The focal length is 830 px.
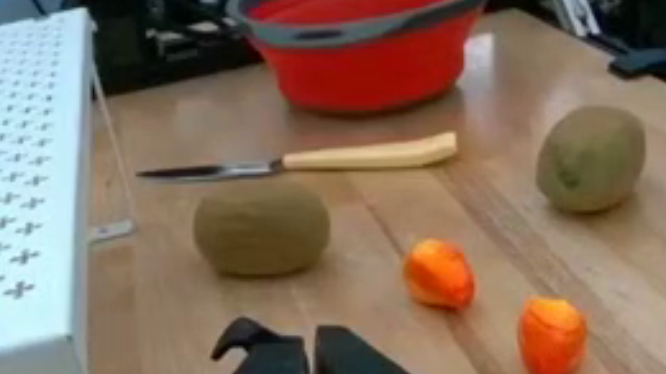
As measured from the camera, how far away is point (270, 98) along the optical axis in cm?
67.5

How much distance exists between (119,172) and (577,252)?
12.34 inches

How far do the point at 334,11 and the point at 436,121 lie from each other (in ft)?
0.473

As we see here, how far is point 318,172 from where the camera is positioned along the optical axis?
21.34 inches

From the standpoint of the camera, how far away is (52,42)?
0.388 m

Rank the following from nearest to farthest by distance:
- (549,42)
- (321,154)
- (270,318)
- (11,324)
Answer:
(11,324) < (270,318) < (321,154) < (549,42)

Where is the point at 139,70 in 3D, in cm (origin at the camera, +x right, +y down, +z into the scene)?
(-17.8, -10.7, 74.7)

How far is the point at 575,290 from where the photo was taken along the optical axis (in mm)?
399

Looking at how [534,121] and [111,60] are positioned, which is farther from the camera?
[111,60]

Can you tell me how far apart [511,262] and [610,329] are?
0.216 feet

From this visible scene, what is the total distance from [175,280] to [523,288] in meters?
0.180

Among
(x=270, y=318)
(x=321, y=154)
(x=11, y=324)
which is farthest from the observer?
(x=321, y=154)

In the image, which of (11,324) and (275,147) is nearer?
(11,324)

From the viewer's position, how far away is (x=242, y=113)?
655mm

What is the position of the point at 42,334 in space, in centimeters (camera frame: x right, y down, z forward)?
(-6.4, 3.2, 17.4)

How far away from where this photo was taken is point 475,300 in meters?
0.398

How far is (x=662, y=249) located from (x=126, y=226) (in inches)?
11.72

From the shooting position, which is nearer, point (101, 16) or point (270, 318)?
point (270, 318)

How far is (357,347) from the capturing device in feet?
0.326

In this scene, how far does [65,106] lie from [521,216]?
0.262 metres

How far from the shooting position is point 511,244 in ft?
1.440

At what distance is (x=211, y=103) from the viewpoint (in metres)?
0.682

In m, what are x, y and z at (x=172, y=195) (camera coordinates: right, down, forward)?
(-0.107, 0.006, 0.542)
